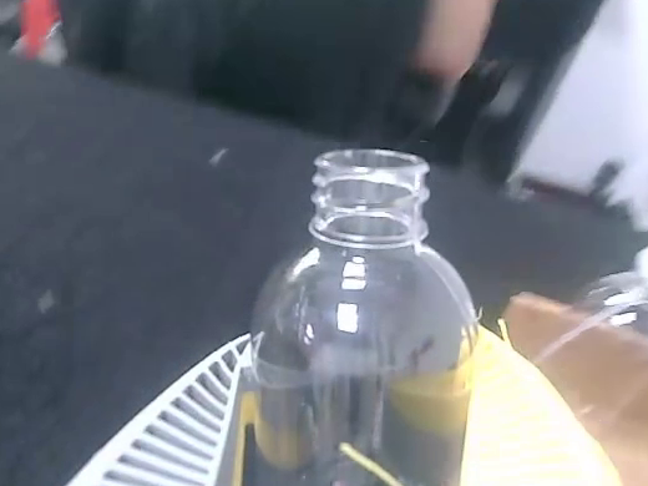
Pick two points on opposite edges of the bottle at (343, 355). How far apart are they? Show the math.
Actual span ~ 4.0 cm
Opposite edges: (253, 355), (470, 355)
Span in pixels = 470 - 253 = 217 px
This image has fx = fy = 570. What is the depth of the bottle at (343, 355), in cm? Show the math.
Depth = focal length * actual span / span in pixels = 570 * 4.0 / 217 = 10.5 cm
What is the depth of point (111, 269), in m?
0.29
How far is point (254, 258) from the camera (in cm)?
31.6
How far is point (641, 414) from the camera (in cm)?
27.7
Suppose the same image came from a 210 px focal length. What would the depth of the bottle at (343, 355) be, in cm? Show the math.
Depth = focal length * actual span / span in pixels = 210 * 4.0 / 217 = 3.9 cm
